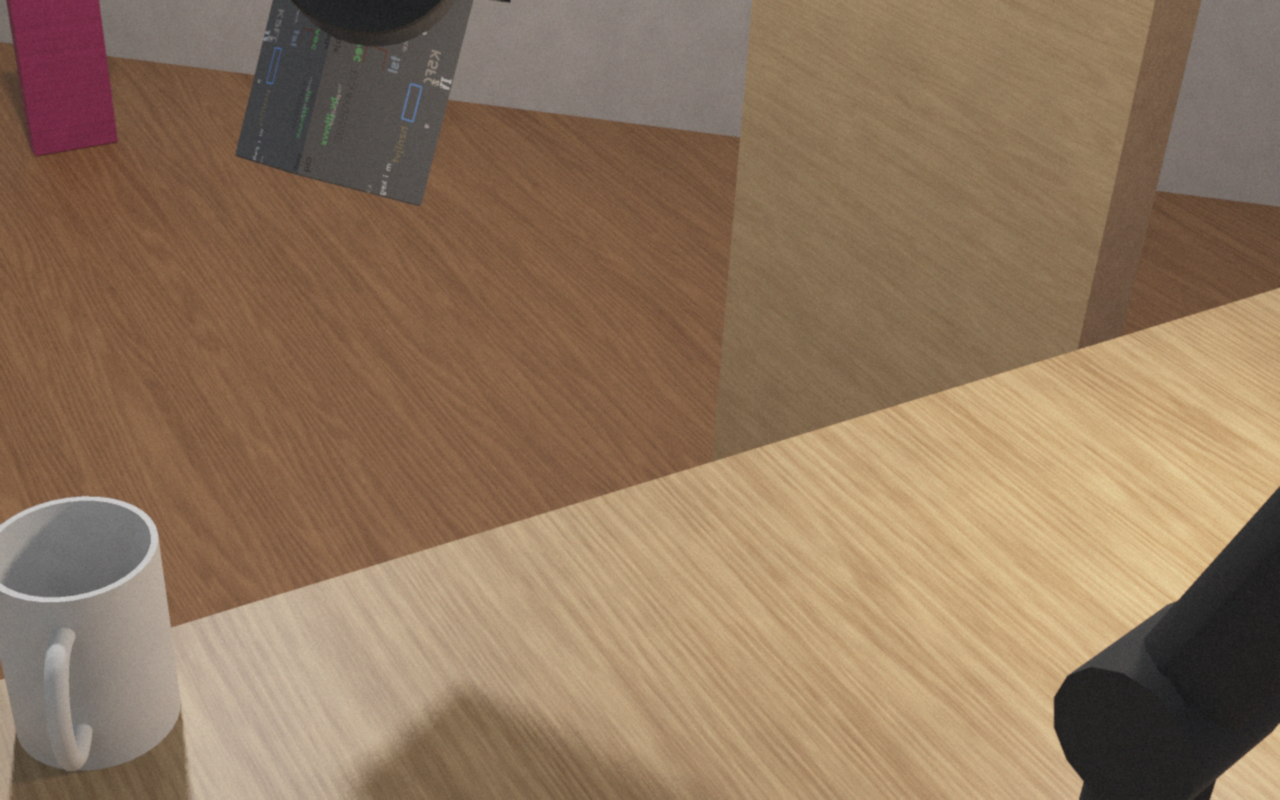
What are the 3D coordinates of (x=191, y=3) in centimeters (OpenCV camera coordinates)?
(-101.0, -89.3, 376.9)

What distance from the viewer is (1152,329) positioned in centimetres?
116.1

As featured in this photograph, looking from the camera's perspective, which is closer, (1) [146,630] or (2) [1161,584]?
(1) [146,630]

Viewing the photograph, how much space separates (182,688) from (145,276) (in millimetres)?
2341

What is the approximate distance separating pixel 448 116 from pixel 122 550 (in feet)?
9.79

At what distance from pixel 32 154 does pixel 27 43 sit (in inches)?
9.56

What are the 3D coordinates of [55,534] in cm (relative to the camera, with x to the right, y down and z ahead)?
(-27.3, 6.3, 78.1)

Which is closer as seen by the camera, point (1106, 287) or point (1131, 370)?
point (1131, 370)

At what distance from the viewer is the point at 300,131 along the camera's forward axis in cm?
77.8

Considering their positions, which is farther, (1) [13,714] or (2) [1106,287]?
(2) [1106,287]

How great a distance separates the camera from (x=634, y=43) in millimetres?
3604

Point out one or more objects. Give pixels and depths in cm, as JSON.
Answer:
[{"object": "mug", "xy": [86, 633], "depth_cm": 72.9}]

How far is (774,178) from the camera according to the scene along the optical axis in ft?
7.15

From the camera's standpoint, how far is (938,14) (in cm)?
182.0

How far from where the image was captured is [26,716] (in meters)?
0.76

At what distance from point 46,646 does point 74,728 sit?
4.7 cm

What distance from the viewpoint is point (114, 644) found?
74.0cm

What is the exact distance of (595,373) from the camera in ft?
9.28
